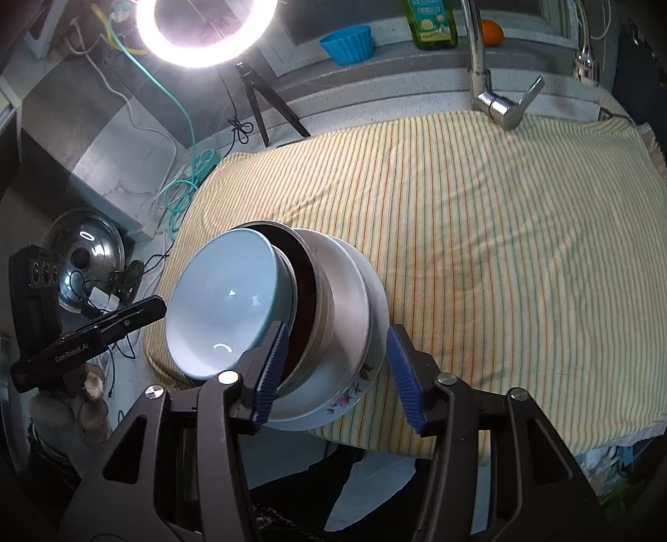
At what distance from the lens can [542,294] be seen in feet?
0.572

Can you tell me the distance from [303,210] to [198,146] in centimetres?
56.4

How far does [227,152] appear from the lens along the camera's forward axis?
59.8 centimetres

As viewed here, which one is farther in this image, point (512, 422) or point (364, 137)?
point (364, 137)

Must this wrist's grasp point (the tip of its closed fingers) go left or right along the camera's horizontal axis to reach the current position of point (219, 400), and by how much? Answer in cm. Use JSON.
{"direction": "left", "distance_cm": 3.6}

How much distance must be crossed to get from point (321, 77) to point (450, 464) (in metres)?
0.584

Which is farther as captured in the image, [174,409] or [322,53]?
[322,53]

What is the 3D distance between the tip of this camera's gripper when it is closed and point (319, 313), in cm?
2.0

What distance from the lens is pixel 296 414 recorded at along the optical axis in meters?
0.165

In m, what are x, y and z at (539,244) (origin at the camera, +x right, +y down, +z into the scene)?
(0.200, -0.018, 0.191)

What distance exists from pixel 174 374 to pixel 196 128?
2.111ft

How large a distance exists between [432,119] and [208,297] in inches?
14.44

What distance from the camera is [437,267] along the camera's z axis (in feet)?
0.751

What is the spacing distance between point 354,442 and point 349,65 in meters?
0.599

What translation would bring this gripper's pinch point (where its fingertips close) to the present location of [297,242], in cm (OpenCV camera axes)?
(-2.6, -5.0, 3.9)

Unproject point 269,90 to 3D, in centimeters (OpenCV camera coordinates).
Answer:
(-12.1, -32.1, 38.8)

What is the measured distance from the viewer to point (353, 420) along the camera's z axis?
7.74 inches

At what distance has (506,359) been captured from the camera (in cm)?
16.8

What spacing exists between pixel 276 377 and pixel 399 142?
330 mm

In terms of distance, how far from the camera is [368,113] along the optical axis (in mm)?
436

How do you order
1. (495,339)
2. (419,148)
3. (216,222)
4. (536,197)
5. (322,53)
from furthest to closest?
(322,53) → (216,222) → (419,148) → (536,197) → (495,339)

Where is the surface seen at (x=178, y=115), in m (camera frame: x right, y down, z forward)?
(-0.447, -0.419, 0.538)

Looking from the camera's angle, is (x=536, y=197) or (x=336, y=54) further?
(x=336, y=54)

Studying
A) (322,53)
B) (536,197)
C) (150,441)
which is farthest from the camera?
(322,53)

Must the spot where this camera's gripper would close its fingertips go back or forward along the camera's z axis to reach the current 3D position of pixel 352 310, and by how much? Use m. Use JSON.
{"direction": "forward", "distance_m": 0.058}

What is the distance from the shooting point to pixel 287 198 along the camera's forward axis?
347 mm

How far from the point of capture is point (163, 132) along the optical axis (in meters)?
0.572
